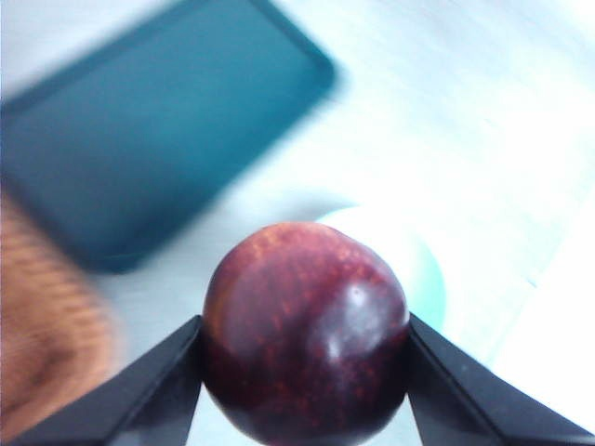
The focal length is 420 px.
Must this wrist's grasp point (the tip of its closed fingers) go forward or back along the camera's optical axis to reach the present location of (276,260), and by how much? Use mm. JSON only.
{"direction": "back", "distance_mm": 23}

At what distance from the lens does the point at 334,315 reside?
9.2cm

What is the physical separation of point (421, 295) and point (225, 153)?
200mm

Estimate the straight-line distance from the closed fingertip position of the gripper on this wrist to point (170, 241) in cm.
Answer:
21.7

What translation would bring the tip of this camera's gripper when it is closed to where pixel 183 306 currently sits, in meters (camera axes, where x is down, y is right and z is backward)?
(0.030, -0.089, -0.183)

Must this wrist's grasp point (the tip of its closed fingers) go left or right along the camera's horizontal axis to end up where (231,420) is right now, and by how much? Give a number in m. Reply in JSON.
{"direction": "left", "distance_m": 0.018}

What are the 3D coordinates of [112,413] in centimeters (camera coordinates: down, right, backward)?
(3.3, -3.4, -7.5)

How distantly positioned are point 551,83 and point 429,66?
145mm

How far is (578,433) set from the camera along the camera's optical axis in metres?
0.067

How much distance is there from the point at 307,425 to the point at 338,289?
0.098 ft

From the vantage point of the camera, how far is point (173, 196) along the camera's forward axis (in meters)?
0.325

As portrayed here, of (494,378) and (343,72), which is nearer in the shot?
(494,378)

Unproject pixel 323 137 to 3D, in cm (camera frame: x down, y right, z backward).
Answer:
(-7.7, 1.7, -37.3)

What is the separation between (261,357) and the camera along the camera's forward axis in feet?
0.303

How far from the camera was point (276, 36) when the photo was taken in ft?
1.271

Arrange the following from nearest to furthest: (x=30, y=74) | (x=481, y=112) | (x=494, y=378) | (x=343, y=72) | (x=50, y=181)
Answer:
(x=494, y=378), (x=50, y=181), (x=30, y=74), (x=343, y=72), (x=481, y=112)

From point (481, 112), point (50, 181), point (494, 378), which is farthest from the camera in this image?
point (481, 112)

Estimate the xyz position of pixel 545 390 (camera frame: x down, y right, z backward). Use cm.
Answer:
(14.1, 20.3, -35.8)

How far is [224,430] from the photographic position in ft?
0.957

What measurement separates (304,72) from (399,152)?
113mm

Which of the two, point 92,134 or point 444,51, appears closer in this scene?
point 92,134

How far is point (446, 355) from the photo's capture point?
94 millimetres

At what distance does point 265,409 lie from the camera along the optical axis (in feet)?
0.304

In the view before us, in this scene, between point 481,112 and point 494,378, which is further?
point 481,112

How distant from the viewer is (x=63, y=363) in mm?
262

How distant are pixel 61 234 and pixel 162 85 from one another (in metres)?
0.142

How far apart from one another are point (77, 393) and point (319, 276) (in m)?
0.195
